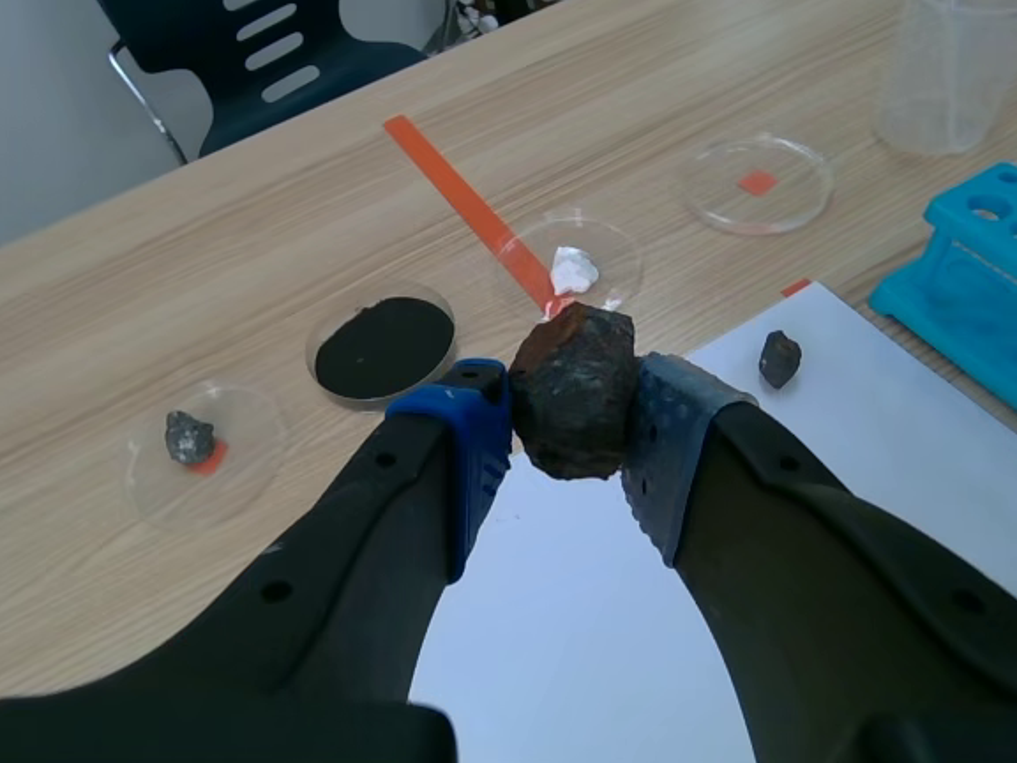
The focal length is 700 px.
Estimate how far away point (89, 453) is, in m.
0.393
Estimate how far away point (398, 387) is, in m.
0.383
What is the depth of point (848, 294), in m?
0.384
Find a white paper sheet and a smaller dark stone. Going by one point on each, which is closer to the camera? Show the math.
White paper sheet: at (571, 661), depth ≈ 29.0 cm
Smaller dark stone: at (783, 352), depth ≈ 34.4 cm
Compare the depths: 29.0 < 34.4
Closer: white paper sheet
